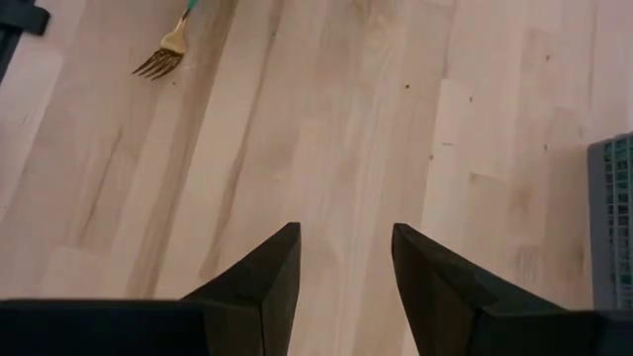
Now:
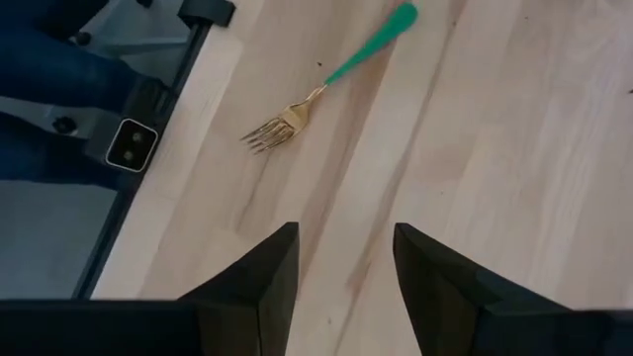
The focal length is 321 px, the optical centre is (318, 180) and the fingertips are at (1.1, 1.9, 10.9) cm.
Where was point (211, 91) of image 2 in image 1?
[29, 107]
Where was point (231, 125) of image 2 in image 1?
[61, 137]
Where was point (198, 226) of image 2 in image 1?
[31, 249]
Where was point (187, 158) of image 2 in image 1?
[8, 177]
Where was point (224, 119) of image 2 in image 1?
[51, 133]
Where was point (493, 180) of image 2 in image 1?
[315, 166]
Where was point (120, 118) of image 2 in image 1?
out of view
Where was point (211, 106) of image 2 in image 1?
[31, 121]
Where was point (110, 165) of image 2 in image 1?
out of view
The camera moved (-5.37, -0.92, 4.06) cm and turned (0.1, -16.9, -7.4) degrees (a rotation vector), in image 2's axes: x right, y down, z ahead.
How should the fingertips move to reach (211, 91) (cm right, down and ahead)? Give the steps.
In image 1: (29, 107)
Lens distortion: small
With the camera's turn undone = (29, 107) rotated by (-0.1, 16.9, 7.4) degrees = (176, 96)
Disparity in x = 176 - 211 = -35 px
Pixels from centre = 176 - 318 = -142 px
Depth = (focal length × move right - pixels from centre × move ahead) / disparity = (321 × (-5.37) - (-142) × 4.06) / (-35) = (-1723.77 - (-576.52)) / (-35) = -1147.25 / (-35) = 32.8 cm
Right of the camera = (x - centre x) × depth / focal length = (211 - 318) × 32.8 / 321 = -10.9 cm
Down from the camera = (y - centre y) × depth / focal length = (91 - 180) × 32.8 / 321 = -9.1 cm
From the fingertips = (right, down, depth) - fingertips = (-10.9, -9.1, 32.8) - (1.1, 1.9, 10.9) = (-12.0, -11.0, 21.9) cm
Is that point where the fingertips would close? no
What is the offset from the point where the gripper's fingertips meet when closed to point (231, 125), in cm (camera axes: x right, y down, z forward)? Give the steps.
In image 1: (61, 137)
Lens distortion: small, but the shift is too small to rely on once the turn is undone
Depth by eye ≈ 31.2 cm
Right of the camera = (x - centre x) × depth / focal length = (231 - 318) × 31.2 / 321 = -8.5 cm
Down from the camera = (y - centre y) × depth / focal length = (125 - 180) × 31.2 / 321 = -5.3 cm
From the fingertips = (right, down, depth) - fingertips = (-8.5, -5.3, 31.2) - (1.1, 1.9, 10.9) = (-9.6, -7.2, 20.3) cm
Is that point where the fingertips would close? no
